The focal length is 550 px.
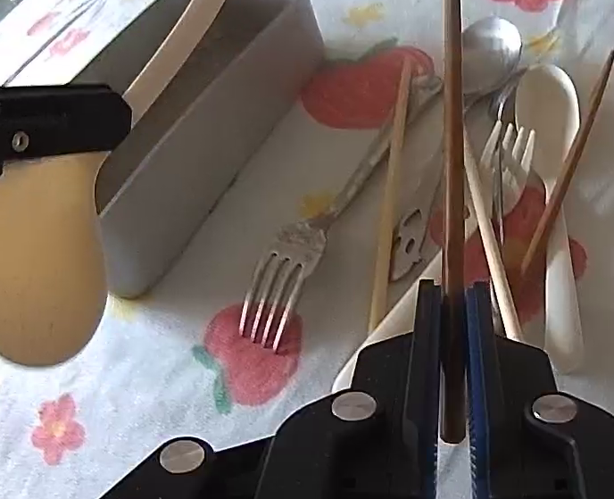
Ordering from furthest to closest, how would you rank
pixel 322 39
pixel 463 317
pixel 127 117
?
pixel 322 39
pixel 127 117
pixel 463 317

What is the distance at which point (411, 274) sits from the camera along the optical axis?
23.2cm

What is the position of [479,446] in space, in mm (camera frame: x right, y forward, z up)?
(25, 79, -31)

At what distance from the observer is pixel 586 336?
190 mm

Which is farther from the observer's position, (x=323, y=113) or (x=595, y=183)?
(x=323, y=113)

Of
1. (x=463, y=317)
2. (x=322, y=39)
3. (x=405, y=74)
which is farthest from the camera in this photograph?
(x=322, y=39)

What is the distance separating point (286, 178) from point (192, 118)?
0.059m

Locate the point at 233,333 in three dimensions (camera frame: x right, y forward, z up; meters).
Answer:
(-0.034, 0.244, -0.037)

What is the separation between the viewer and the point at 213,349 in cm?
24.2

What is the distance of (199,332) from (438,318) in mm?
160

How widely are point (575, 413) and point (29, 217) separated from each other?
142 millimetres

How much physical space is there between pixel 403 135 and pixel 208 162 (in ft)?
0.336

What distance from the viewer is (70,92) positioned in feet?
0.489

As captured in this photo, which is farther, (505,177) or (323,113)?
(323,113)

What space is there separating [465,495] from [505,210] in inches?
4.95

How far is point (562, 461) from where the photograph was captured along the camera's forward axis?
7.1cm

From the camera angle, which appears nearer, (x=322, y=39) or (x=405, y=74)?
(x=405, y=74)

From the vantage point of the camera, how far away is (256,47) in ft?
0.908

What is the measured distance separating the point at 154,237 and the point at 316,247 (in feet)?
0.267

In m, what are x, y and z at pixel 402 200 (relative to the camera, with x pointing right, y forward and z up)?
(0.045, 0.255, 0.023)

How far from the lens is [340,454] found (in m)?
0.078

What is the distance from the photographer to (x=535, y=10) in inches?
12.11

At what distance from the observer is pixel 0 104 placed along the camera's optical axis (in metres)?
0.130
